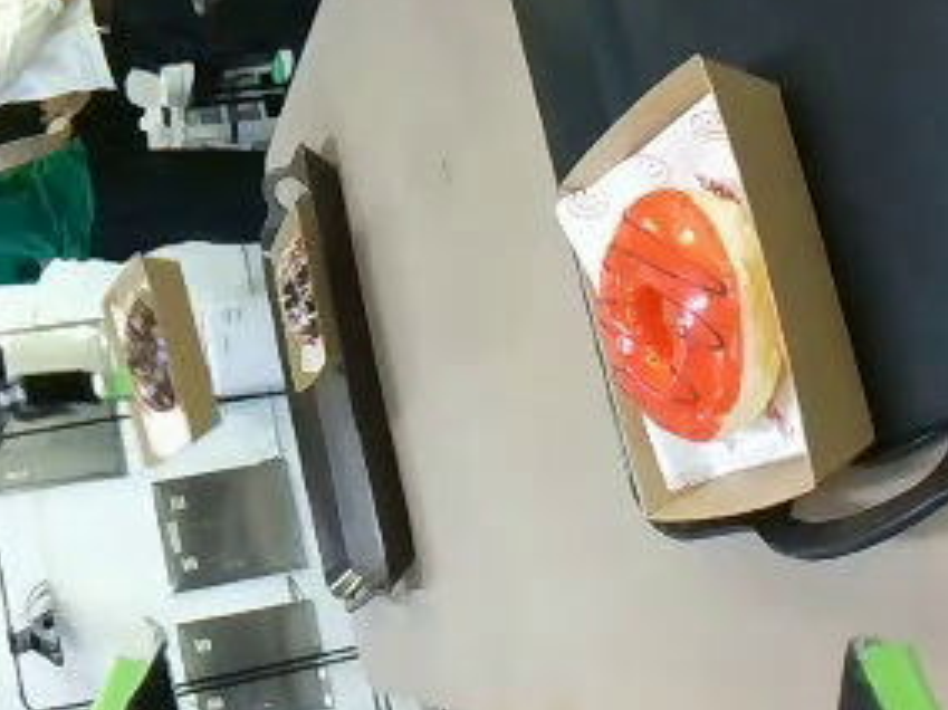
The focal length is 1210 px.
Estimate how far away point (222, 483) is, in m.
4.60
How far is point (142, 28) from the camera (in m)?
2.43
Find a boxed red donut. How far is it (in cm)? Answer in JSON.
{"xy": [685, 212], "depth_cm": 41.1}
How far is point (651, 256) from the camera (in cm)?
42.7
